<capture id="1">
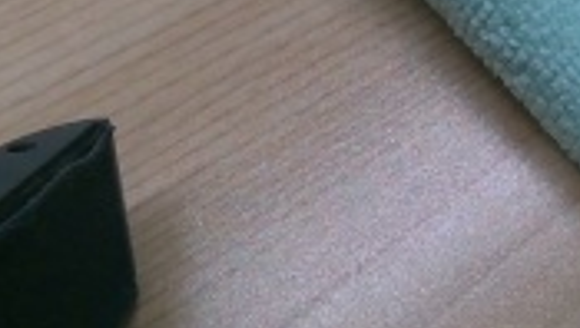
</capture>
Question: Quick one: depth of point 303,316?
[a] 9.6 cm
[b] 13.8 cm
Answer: a

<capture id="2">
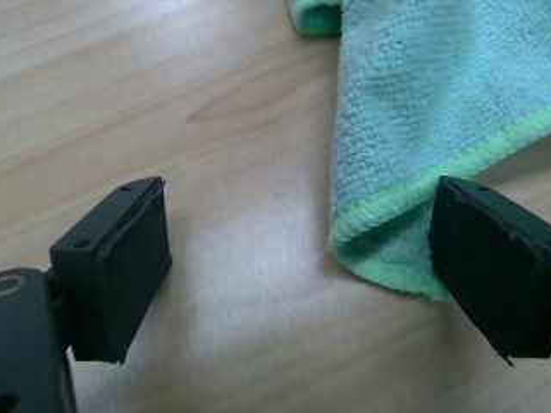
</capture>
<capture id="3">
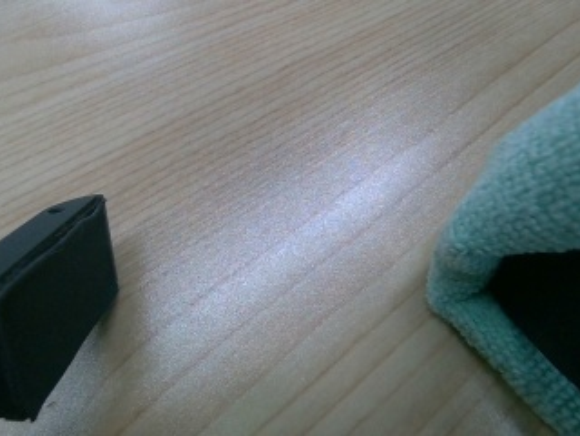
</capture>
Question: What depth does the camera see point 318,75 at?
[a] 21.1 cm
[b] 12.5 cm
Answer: b

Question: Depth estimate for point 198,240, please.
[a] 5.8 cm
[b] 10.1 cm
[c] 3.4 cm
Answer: b

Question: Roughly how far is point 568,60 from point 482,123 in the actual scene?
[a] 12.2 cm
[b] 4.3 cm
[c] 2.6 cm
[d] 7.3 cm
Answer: b

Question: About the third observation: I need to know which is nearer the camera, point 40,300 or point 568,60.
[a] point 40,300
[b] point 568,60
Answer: a

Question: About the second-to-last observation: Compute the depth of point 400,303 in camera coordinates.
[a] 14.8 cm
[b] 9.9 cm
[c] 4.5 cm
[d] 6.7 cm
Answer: b

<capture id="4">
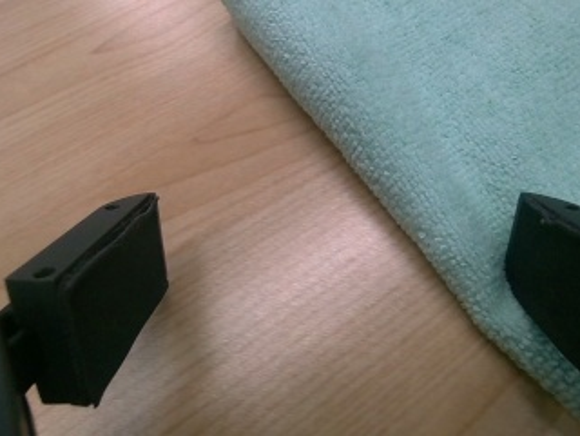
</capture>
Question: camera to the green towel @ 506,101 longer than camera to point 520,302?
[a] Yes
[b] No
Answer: a

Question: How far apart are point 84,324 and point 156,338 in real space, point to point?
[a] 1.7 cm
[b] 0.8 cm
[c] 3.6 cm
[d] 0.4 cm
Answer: c

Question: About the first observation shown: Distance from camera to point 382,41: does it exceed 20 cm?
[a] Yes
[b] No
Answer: b

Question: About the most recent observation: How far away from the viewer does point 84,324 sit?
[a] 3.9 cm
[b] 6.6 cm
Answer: b

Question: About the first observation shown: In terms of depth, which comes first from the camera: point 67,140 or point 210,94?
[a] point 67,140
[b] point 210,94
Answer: a

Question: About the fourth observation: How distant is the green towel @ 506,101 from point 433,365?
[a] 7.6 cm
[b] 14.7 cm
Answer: a

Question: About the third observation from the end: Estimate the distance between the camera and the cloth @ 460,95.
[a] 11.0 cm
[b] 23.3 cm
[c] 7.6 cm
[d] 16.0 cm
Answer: a

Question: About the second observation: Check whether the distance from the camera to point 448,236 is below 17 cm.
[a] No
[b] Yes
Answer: b

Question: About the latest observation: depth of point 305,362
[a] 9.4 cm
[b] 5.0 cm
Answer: a

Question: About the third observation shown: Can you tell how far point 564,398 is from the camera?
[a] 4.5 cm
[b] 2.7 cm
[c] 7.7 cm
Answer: c

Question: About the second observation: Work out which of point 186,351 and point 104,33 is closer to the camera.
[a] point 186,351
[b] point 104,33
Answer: a

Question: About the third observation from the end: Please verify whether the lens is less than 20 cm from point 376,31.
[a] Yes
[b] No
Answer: a

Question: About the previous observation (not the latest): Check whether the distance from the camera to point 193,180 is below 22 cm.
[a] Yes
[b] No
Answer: a

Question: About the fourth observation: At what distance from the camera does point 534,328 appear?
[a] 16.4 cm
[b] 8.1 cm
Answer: b

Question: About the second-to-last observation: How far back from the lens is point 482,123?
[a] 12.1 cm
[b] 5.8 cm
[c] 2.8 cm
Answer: a

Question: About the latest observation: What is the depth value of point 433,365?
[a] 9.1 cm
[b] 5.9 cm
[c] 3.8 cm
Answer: a

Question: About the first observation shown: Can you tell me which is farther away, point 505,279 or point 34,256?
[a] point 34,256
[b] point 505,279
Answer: b

